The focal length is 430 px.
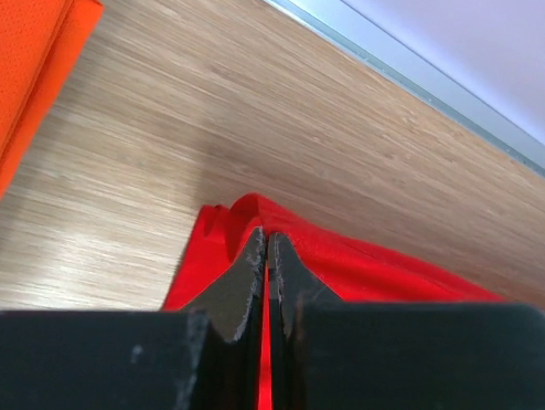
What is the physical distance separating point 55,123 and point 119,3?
72 mm

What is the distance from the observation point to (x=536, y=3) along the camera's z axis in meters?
0.230

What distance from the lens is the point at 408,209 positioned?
1.169ft

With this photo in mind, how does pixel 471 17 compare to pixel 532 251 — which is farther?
pixel 532 251

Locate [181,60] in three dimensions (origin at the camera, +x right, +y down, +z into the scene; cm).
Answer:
(-5.2, -8.3, 24.7)

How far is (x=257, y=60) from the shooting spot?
0.269 metres

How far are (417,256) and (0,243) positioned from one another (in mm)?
304

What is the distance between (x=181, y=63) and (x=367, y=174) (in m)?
0.160

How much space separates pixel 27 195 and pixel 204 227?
0.099m

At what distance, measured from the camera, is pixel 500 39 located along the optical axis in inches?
10.93

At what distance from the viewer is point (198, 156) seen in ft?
0.864

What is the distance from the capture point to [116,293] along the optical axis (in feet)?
0.840

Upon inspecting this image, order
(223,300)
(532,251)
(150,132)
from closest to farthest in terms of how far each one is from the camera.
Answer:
(223,300)
(150,132)
(532,251)

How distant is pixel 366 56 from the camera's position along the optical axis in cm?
31.4

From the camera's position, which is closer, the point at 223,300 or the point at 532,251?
the point at 223,300

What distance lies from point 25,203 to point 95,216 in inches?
1.36

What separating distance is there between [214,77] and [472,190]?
0.862ft

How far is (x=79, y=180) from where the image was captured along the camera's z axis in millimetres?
235

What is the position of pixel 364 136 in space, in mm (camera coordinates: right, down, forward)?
(69, -51, 320)

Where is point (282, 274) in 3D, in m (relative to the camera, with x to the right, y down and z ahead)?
(0.003, 0.017, 0.105)

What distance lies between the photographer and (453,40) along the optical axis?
301 mm

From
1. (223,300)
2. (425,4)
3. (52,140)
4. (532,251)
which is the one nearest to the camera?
(223,300)

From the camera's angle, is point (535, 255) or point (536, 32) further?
point (535, 255)
